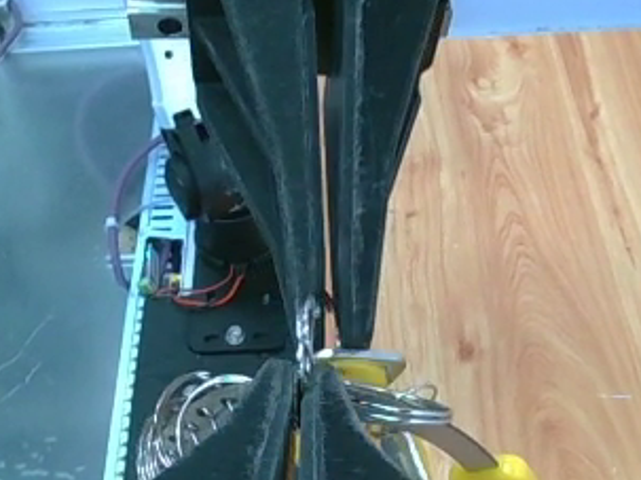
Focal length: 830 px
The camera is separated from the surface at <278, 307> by 60.5 centimetres.
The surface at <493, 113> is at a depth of 73.2 centimetres.
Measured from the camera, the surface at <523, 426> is 54.3 centimetres away.
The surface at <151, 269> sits 63.9 centimetres from the camera.
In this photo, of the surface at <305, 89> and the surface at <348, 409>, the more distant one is the surface at <305, 89>.
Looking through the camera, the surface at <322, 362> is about 15.4 centimetres away.
